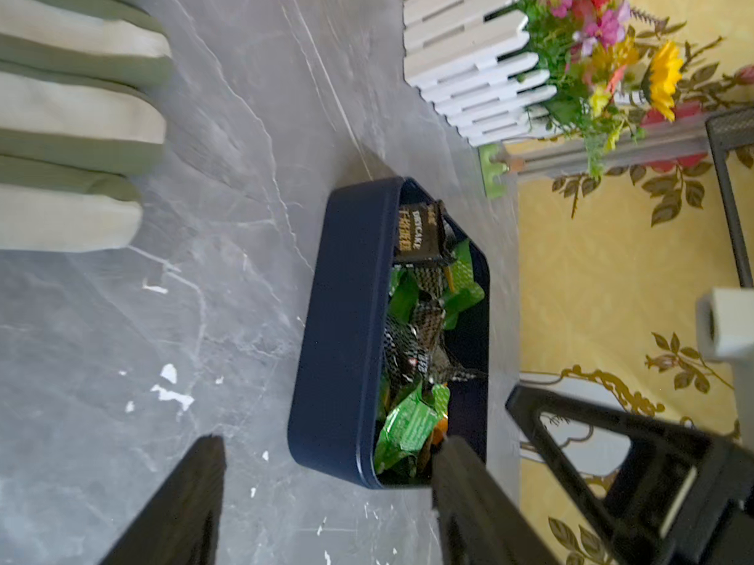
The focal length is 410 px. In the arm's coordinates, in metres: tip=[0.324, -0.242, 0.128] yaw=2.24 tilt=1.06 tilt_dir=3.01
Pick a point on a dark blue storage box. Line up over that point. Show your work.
Dark blue storage box: pixel (338, 380)
Where the gripper would land: (88, 394)
Offset right in the image ≈ 0.128 m
Offset up in the image ≈ -0.007 m (measured parallel to the ground, though from here the point appears above the landing spot)
Image right, in the arm's axes = (cos(yaw), sin(yaw)) = (cos(2.24), sin(2.24)) = (-0.620, 0.784)
Image up, in the arm's axes = (-sin(yaw), cos(yaw)) = (-0.784, -0.620)
Move = offset right * image right + offset up * image up = 0.128 * (-0.620, 0.784) + (-0.007) * (-0.784, -0.620) = (-0.074, 0.105) m
Goal = tip + move = (0.324, -0.242) + (-0.074, 0.105) = (0.250, -0.137) m
Length of the move = sqrt((-0.074)^2 + 0.105^2) = 0.128 m
Lined up already (within 0.02 m)? 0.128 >= 0.02, so no
